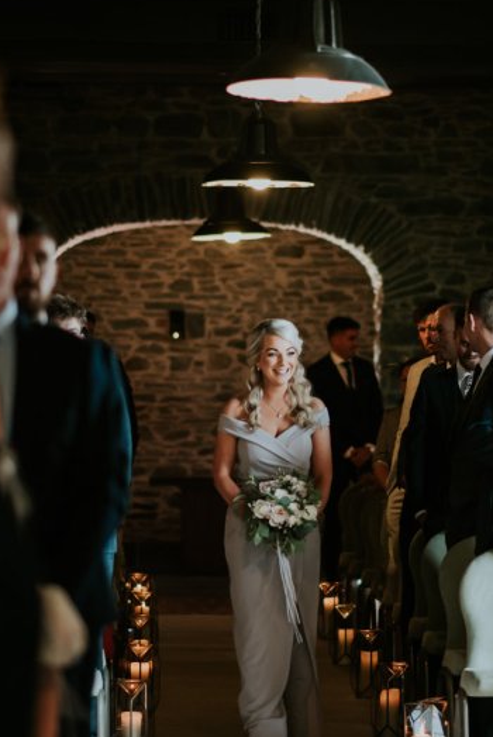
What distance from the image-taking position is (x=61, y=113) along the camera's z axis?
11767mm

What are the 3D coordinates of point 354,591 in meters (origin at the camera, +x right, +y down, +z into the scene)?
(0.57, 1.18, 8.39)

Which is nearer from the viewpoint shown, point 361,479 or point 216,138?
point 361,479

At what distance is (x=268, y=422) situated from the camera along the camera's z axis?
235 inches

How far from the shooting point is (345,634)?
828 centimetres

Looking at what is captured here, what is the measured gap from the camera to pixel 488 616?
5.07 m

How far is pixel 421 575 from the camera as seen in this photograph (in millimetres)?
6005

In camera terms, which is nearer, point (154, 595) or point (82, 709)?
point (82, 709)

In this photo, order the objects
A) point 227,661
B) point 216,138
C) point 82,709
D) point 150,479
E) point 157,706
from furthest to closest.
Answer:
point 150,479 → point 216,138 → point 227,661 → point 157,706 → point 82,709

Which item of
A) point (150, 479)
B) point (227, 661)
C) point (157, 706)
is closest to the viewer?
point (157, 706)

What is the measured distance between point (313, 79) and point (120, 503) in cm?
240

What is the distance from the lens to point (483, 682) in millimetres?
4937

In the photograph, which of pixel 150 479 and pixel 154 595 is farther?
pixel 150 479

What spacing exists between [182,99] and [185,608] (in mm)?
3739

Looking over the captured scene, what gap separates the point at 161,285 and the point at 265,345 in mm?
9849

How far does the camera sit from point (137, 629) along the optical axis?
6.97m

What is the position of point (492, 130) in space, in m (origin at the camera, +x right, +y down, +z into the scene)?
(1.85, -1.79, 11.96)

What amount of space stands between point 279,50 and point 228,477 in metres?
1.73

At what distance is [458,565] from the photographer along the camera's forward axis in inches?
214

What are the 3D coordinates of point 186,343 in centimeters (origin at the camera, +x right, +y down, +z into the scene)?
(-60, -25, 1588)

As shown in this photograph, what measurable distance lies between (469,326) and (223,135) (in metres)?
6.06

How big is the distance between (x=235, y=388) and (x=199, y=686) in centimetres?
828

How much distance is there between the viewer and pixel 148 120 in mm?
11769
